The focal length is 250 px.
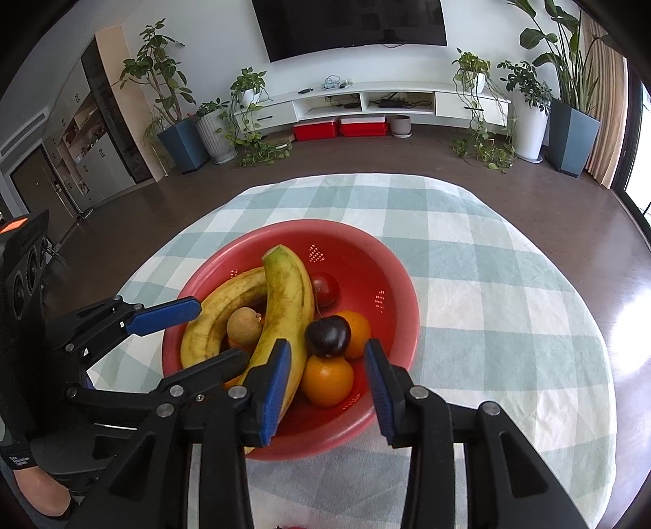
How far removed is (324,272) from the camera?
0.23 metres

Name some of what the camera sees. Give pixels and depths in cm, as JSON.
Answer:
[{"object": "tan longan", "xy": [244, 328], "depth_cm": 16.5}, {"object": "white TV shelf", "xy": [366, 102], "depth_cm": 141.0}, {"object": "red bowl", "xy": [391, 260], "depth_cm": 17.2}, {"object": "dark cherry", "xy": [328, 336], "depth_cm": 14.8}, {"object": "tomato", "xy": [326, 289], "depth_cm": 21.2}]

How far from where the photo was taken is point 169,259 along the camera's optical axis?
32.0cm

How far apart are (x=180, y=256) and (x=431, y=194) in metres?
0.36

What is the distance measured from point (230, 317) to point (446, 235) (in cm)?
23.1

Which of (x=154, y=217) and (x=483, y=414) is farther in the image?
(x=154, y=217)

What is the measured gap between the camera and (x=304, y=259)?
23.1 cm

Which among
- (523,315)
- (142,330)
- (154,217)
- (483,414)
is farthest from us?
(154,217)

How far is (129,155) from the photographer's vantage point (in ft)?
6.63

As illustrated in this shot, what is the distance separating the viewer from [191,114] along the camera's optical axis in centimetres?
168.1

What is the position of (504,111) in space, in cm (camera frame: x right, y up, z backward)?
(113.5, 108.8, -99.6)

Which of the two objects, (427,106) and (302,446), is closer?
(302,446)

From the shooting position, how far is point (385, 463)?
0.438 ft

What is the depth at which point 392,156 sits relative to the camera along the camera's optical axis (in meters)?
1.37

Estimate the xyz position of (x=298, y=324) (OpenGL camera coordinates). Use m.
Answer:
(-0.019, -0.027, -0.161)

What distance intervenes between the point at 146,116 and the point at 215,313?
3.08 meters

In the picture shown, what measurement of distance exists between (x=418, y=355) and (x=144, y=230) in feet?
6.92

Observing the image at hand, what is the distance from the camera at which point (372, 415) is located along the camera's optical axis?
0.11 metres
